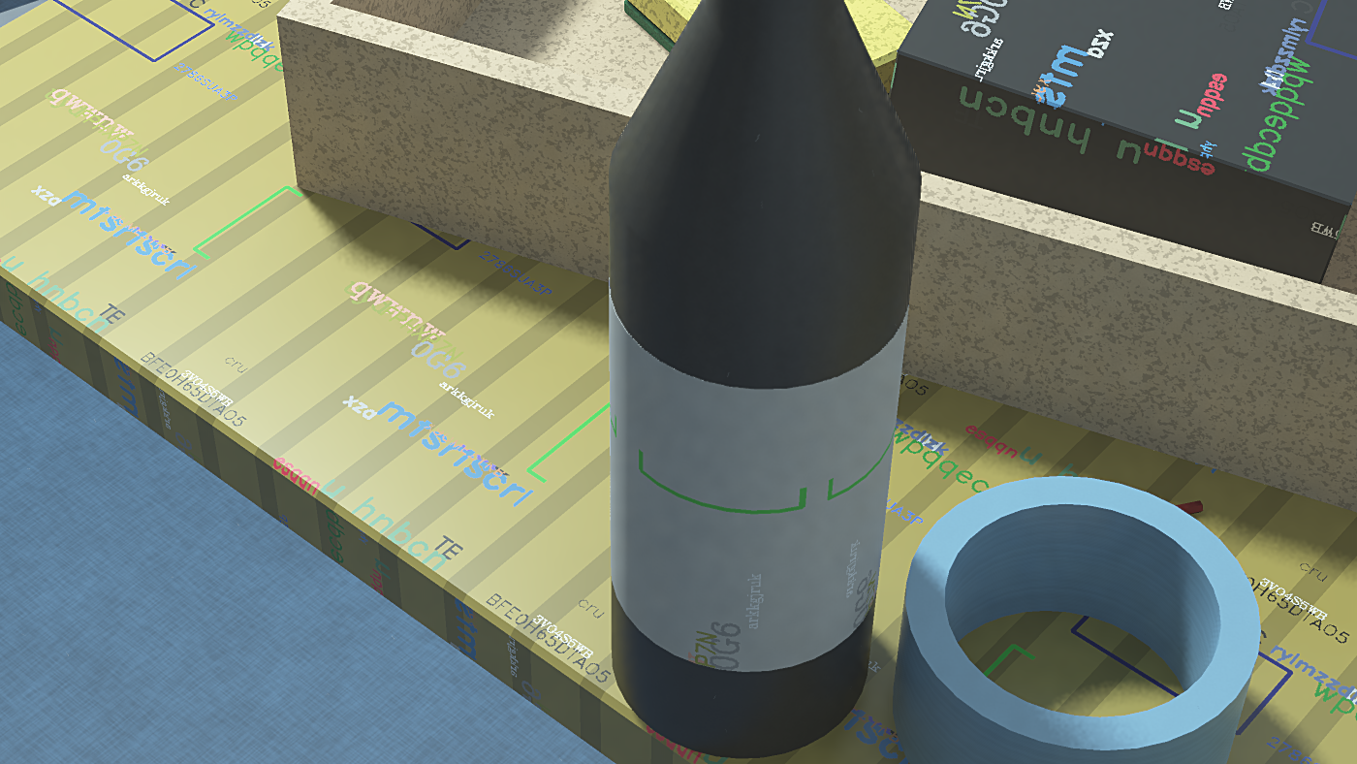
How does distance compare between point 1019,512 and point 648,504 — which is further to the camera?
point 1019,512

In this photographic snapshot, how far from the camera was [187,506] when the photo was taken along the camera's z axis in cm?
202.9

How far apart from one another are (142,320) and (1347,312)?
0.388m

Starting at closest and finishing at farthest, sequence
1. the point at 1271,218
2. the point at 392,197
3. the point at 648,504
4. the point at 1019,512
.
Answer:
the point at 648,504, the point at 1019,512, the point at 1271,218, the point at 392,197

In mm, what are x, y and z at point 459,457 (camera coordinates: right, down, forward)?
(-69, 24, 795)

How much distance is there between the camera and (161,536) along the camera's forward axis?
2006mm

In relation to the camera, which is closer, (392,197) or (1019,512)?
(1019,512)

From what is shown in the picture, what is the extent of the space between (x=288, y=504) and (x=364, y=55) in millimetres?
151

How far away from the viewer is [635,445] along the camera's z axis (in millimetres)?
645

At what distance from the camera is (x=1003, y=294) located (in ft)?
2.570

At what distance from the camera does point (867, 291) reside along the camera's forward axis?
596 mm

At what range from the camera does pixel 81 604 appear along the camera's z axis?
1.956m

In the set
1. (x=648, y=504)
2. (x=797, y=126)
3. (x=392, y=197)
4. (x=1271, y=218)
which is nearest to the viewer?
(x=797, y=126)

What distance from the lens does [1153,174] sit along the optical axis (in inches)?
32.32

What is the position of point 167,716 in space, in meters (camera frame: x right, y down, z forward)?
(-0.383, 0.251, 1.881)

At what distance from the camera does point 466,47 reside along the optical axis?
0.821 m

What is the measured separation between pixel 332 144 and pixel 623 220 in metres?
0.289

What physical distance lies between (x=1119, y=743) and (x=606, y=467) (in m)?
0.203

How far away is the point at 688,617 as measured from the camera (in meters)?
0.675

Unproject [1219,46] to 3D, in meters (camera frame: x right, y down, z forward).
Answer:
(0.183, -0.113, 0.847)

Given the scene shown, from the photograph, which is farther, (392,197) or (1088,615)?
(392,197)

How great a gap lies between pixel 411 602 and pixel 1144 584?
0.735 feet

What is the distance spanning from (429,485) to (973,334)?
179mm
